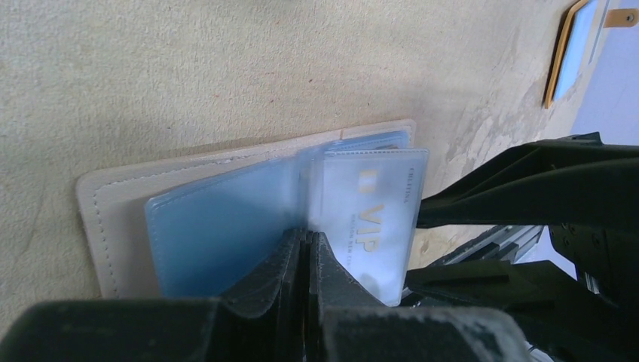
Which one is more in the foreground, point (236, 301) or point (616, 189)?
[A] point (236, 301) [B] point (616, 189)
A
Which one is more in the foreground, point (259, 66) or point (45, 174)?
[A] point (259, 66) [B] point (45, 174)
B
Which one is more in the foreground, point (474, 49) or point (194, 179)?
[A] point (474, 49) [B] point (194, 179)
B
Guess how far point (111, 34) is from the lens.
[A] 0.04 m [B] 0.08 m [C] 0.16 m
B
